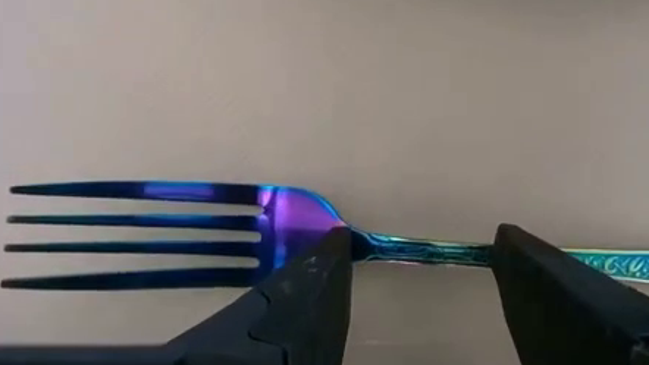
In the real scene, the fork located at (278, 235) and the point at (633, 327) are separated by 75 millimetres, point to point.
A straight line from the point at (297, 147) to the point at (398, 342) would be 53 millimetres long.
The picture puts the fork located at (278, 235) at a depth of 113 millimetres.
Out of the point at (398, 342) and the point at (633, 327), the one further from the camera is the point at (398, 342).
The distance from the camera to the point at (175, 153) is 115 millimetres.
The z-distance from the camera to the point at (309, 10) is 111 millimetres.
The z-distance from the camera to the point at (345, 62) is 111 millimetres.
